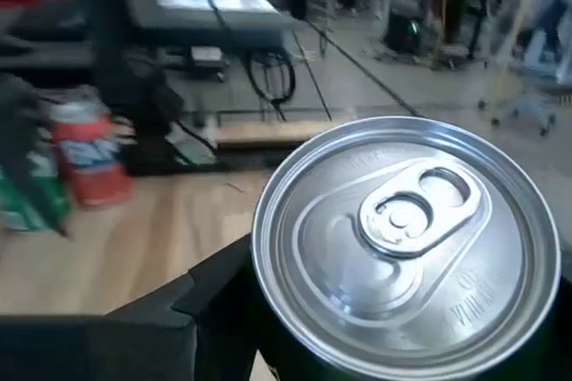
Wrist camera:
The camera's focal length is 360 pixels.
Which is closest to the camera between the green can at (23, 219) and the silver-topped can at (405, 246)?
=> silver-topped can
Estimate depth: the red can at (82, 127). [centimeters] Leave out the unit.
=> 40.5
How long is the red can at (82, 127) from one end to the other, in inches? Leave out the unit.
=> 5.2
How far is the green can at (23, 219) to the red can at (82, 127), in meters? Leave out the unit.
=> 0.123
